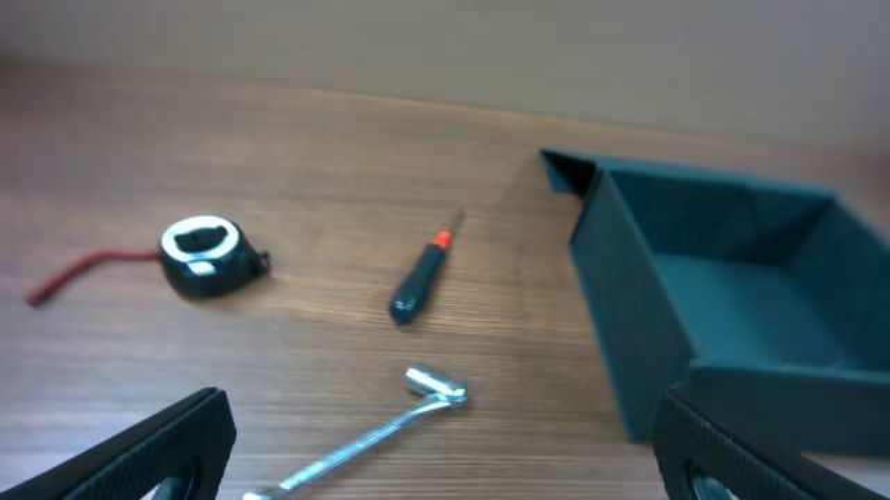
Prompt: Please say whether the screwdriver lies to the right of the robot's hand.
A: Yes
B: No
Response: B

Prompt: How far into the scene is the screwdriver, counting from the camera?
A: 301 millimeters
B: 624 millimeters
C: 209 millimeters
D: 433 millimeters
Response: A

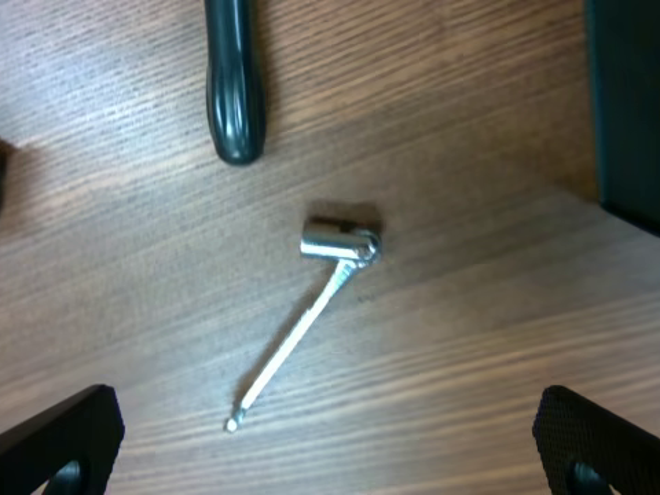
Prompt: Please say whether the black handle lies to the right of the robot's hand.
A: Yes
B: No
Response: B

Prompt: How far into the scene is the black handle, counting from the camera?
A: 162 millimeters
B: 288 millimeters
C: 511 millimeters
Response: A

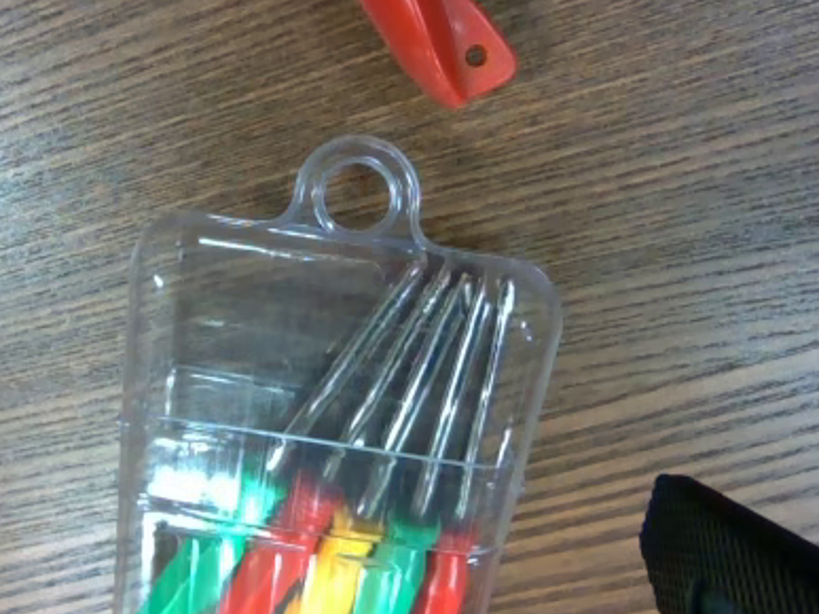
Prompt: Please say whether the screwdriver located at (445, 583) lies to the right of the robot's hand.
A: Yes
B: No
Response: A

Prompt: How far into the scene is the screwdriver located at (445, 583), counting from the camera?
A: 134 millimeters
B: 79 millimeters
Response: A

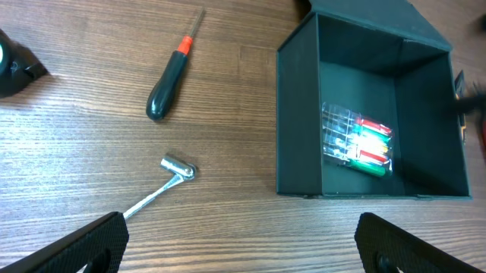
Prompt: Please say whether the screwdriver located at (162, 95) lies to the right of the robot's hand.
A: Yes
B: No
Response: B

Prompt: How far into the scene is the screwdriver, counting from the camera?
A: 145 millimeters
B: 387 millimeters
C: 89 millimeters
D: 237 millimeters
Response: D

